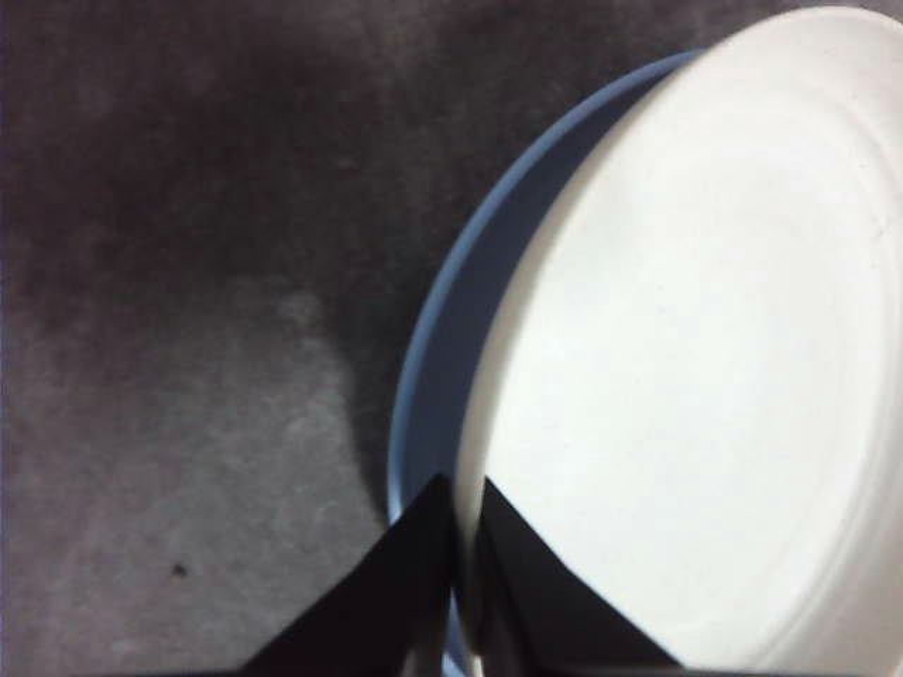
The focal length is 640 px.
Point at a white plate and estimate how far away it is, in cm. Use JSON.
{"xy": [685, 409], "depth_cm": 15.5}
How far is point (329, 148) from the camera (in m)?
0.15
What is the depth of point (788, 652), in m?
0.21
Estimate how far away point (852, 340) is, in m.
0.20
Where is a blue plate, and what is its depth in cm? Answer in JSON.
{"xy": [474, 274], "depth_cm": 16.3}
